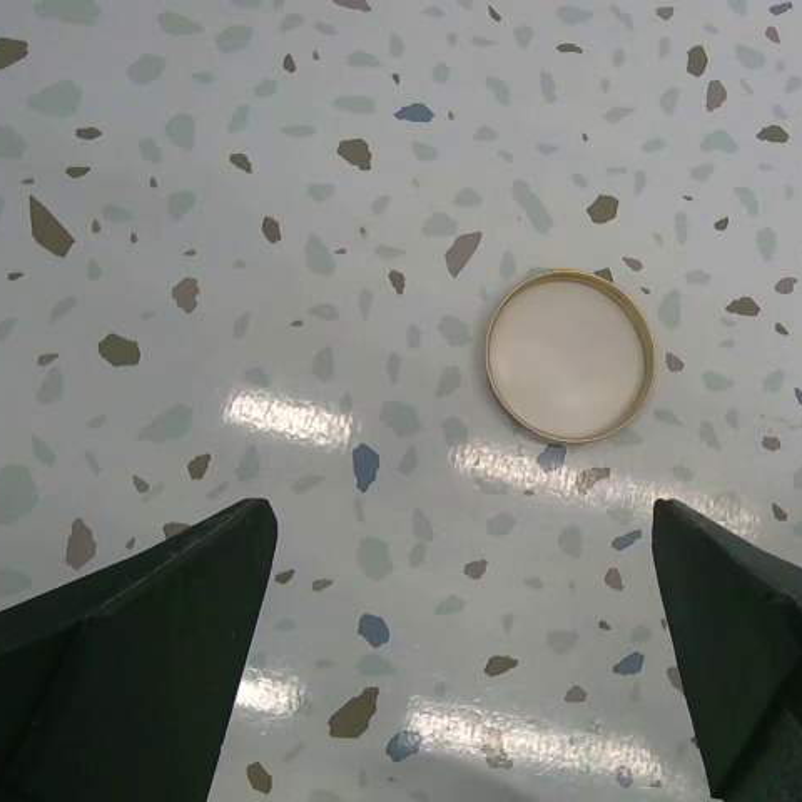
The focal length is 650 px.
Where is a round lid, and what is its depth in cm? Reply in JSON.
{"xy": [570, 356], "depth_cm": 32.6}
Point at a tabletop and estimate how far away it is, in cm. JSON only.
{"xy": [203, 249], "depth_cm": 30.8}
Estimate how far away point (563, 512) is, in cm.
31.3
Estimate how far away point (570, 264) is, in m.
0.336
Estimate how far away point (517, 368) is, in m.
0.321
